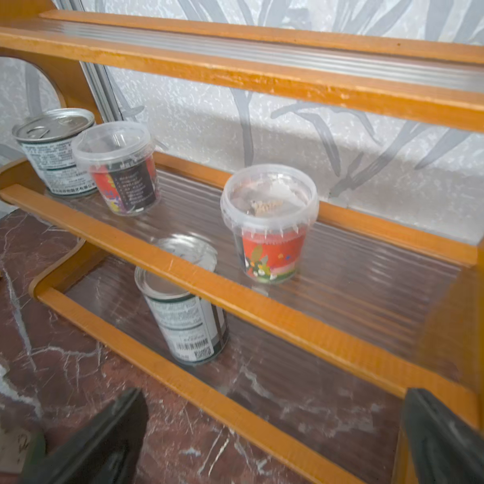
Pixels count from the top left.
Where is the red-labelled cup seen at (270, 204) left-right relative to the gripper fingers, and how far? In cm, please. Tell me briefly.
Estimate: 0.4 centimetres to the left.
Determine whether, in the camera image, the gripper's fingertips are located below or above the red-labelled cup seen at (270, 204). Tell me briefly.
In the camera image, the gripper's fingertips are below the red-labelled cup seen at (270, 204).
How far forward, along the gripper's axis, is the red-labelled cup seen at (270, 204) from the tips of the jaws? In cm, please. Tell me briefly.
Around 12.4 centimetres forward.
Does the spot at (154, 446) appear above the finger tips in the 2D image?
No.
